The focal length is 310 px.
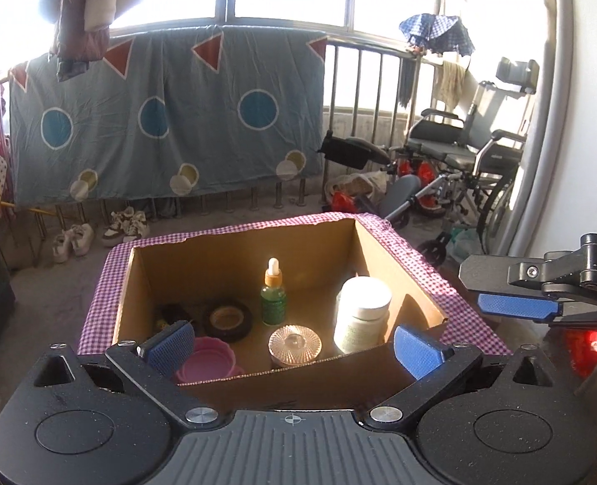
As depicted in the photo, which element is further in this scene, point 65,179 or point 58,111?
point 65,179

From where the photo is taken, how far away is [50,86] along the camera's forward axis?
3.286 feet

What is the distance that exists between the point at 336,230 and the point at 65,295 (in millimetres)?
1198

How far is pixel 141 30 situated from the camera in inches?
44.05

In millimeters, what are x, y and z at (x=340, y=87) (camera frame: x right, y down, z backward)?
(227, -842, -1555)

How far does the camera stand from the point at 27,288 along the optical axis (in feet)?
3.350

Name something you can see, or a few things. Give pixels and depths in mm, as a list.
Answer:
- cardboard box (393, 265): 365 mm
- white jar (362, 315): 302 mm

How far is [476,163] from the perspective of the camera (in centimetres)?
108.6

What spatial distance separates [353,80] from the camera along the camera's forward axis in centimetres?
155.2

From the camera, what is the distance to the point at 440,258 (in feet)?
4.194

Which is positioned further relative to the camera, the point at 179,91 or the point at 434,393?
the point at 179,91

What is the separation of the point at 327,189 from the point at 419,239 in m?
0.609

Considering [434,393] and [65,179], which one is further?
[65,179]

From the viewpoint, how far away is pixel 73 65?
77.9 centimetres

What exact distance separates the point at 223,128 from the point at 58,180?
2.966 ft

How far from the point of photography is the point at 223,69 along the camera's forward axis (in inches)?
51.27

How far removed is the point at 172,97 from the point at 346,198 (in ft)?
3.163

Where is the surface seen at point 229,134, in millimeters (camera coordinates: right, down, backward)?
(-340, -535, -1473)
